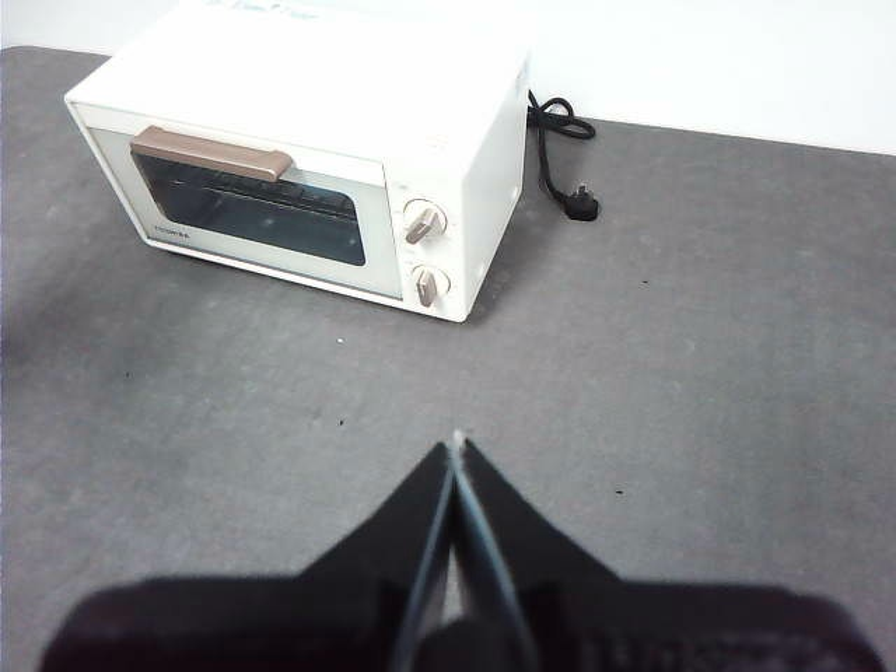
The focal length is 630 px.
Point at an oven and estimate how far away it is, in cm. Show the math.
Location: (350, 84)
Edges: (94, 72), (523, 175)
Size in the image = √((523 − 94)² + (175 − 72)²) = 441 px
Actual size ≈ 40.4 cm
Distance = focal length × actual size ÷ size in the image = 630 × 40.4 ÷ 441 = 57.7 cm
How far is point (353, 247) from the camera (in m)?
0.57
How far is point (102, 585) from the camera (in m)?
0.48
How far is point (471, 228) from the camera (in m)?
0.53
